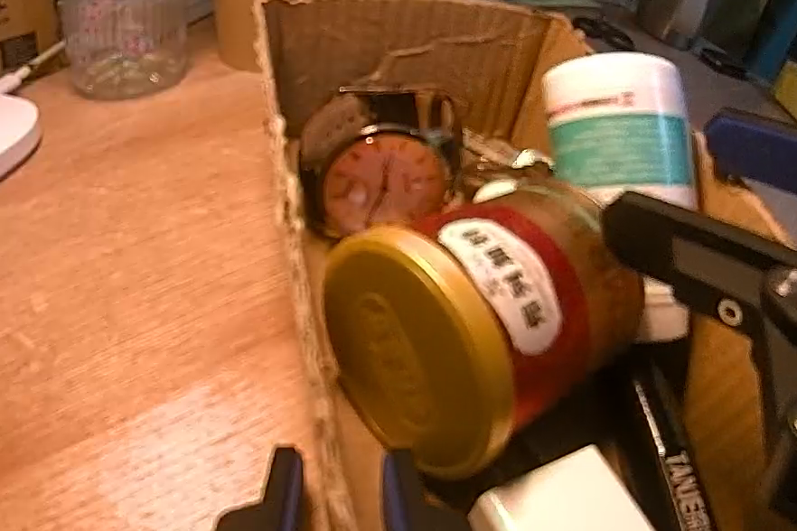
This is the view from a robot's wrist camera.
### In a coordinate system for this image where y increases upward, would the white pill bottle @ <618, 118> get a higher y value than the gold-lidded red jar @ <463, 321>?
[A] no
[B] yes
[B] yes

### To drag a cursor across this photo from the gold-lidded red jar @ <463, 321> to the white pill bottle @ <618, 118>, which way would you move the mouse, right or left?
[A] right
[B] left
[A] right

### Would taping a card over the left half of the image leave the white pill bottle @ <618, 118> mostly uncovered?
[A] yes
[B] no
[A] yes

### Which of the white pill bottle @ <618, 118> or the gold-lidded red jar @ <463, 321> survives longer if the picture is cropped downward from its top?
[A] the white pill bottle
[B] the gold-lidded red jar
[B] the gold-lidded red jar

